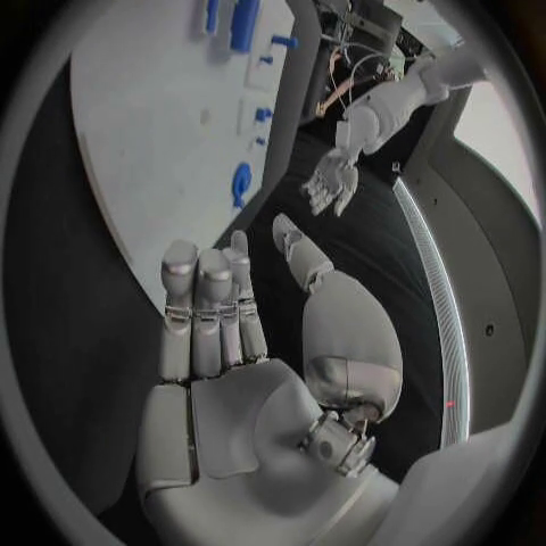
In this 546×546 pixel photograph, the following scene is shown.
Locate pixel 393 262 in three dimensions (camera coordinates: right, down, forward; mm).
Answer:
(1081, -69, 1072)

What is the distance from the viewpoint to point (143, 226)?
0.400 feet

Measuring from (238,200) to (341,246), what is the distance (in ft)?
3.26

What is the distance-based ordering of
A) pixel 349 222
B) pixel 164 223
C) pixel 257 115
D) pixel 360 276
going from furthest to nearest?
pixel 349 222 → pixel 360 276 → pixel 257 115 → pixel 164 223

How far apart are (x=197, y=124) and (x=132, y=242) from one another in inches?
4.91

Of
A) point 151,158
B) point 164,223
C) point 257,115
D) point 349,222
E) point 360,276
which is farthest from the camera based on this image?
point 349,222

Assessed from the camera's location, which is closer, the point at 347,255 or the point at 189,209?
the point at 189,209

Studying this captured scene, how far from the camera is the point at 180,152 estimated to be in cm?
13.1

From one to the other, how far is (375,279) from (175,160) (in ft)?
3.99

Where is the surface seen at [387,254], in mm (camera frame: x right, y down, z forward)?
(1045, -126, 1108)

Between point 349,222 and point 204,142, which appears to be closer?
point 204,142

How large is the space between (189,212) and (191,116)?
101mm

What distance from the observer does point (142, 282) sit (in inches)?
5.59

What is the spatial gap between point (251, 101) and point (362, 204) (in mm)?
1704

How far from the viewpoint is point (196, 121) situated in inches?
5.05

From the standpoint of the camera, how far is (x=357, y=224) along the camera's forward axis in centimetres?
125.5

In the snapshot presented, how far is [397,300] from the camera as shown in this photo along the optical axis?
88.1cm

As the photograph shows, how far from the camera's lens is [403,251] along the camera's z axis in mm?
1173

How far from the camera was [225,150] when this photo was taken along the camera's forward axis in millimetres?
210

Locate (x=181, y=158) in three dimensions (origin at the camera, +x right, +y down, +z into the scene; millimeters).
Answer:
(-97, -101, 136)

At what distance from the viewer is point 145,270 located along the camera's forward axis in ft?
0.46

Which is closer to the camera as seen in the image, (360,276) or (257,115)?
(257,115)

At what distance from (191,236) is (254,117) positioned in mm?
212
